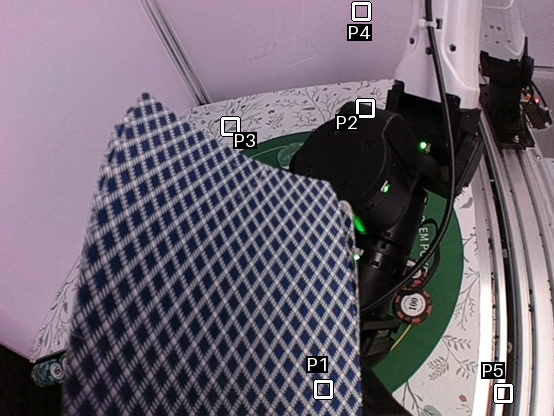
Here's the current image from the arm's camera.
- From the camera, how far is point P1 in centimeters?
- Its depth is about 5.1 cm.
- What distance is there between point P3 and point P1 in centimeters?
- Roughly 66.8 cm in a straight line.
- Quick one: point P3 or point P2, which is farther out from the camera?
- Probably point P3.
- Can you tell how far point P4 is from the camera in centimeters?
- Looks like 54.4 cm.
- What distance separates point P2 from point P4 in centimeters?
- It comes to 55.5 cm.
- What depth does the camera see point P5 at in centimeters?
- Maybe 19.9 cm.
